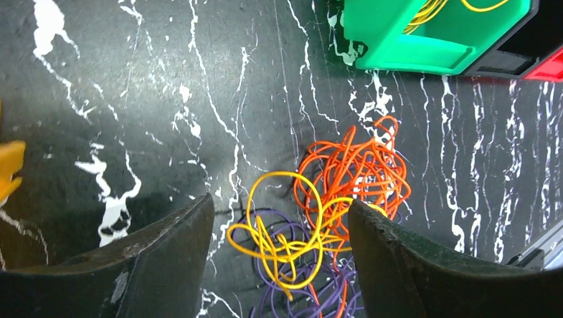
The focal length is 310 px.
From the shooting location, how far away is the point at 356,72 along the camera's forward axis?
0.818ft

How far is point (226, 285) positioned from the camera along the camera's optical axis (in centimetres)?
20.9

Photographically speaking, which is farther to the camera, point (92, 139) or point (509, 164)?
point (509, 164)

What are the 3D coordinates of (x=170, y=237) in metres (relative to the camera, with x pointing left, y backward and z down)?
(0.033, -0.092, 0.023)

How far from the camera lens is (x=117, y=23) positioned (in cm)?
15.9

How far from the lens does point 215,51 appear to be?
18.7 centimetres

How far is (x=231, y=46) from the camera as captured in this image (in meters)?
0.192

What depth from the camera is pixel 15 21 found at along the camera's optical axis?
0.139 meters

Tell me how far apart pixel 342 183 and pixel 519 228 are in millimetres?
386

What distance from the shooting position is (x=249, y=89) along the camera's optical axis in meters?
0.202

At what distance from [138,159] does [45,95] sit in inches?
2.02

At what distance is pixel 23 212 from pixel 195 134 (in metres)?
0.092

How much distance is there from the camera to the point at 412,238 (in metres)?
0.092

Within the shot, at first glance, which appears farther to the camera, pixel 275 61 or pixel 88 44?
pixel 275 61

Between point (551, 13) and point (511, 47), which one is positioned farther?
point (511, 47)

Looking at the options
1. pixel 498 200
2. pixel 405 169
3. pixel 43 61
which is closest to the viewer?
pixel 43 61

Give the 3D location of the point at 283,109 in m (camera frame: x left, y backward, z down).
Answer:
(-0.002, -0.217, -0.034)

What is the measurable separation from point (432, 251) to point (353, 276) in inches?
8.38

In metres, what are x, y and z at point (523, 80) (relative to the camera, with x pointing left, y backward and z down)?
(-0.322, -0.408, -0.104)

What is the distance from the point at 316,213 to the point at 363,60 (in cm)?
11.7

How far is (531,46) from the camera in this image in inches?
12.44

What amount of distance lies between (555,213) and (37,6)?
739mm

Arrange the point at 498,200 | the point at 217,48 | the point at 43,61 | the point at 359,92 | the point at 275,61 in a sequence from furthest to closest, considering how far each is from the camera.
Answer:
1. the point at 498,200
2. the point at 359,92
3. the point at 275,61
4. the point at 217,48
5. the point at 43,61
